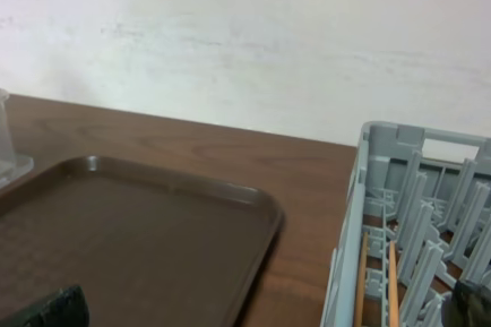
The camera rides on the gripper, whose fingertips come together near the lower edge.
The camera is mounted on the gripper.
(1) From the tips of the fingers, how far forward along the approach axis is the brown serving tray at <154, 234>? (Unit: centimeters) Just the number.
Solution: 25
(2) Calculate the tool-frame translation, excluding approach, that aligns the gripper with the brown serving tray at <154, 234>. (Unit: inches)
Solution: 4 to the left, 5 down
